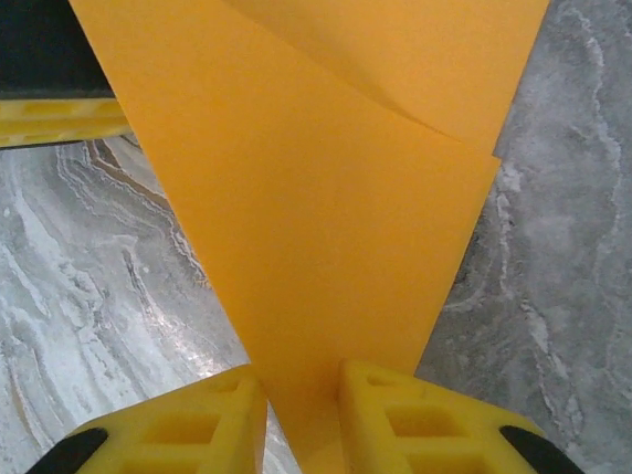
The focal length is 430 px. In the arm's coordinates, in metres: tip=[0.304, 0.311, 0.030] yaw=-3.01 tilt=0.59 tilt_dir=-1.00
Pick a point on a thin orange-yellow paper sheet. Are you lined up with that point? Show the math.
Thin orange-yellow paper sheet: pixel (325, 208)
Where the gripper would land: (303, 382)
Error right in the image ≈ 0.006 m
Error up in the image ≈ 0.038 m
Image right, in the arm's axes = (cos(yaw), sin(yaw)) = (cos(-3.01), sin(-3.01)) = (-0.991, -0.131)
Image up, in the arm's axes = (-sin(yaw), cos(yaw)) = (0.131, -0.991)
Move = error right * image right + error up * image up = 0.006 * (-0.991, -0.131) + 0.038 * (0.131, -0.991) = (-0.001, -0.038) m
New position = tip + move = (0.304, 0.311) + (-0.001, -0.038) = (0.303, 0.273) m
Length of the move = sqrt((-0.001)^2 + (-0.038)^2) = 0.038 m
Lined up (within 0.02 m)? 0.038 >= 0.02, so no
